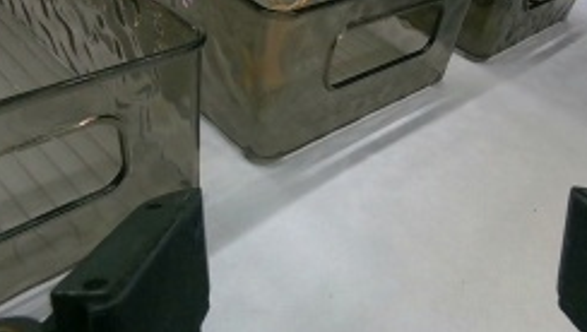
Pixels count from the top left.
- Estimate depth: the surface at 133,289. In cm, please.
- 6.9 centimetres
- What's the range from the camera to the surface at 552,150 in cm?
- 28.5 centimetres
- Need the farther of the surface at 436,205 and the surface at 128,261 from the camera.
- the surface at 436,205
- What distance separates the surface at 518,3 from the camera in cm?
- 33.3 centimetres
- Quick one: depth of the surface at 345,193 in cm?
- 23.9 centimetres
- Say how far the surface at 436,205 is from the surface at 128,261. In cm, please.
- 18.9 centimetres
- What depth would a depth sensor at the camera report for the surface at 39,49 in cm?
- 29.2 centimetres
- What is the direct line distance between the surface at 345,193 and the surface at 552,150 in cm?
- 13.3 centimetres
